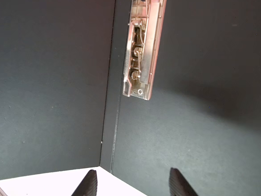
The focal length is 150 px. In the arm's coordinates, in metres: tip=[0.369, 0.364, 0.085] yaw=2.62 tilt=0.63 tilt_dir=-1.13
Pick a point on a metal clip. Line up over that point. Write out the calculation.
Metal clip: pixel (143, 40)
Where the gripper would land: (163, 138)
Offset right in the image ~ -0.020 m
Offset up in the image ~ 0.091 m
Image right, in the arm's axes = (cos(yaw), sin(yaw)) = (cos(2.62), sin(2.62)) = (-0.867, 0.498)
Image up, in the arm's axes = (-sin(yaw), cos(yaw)) = (-0.498, -0.867)
Move = offset right * image right + offset up * image up = -0.020 * (-0.867, 0.498) + 0.091 * (-0.498, -0.867) = (-0.028, -0.089) m
Goal = tip + move = (0.369, 0.364) + (-0.028, -0.089) = (0.341, 0.275) m
Length of the move = sqrt((-0.028)**2 + (-0.089)**2) = 0.093 m
Lined up already (within 0.02 m)? 0.093 >= 0.02, so no
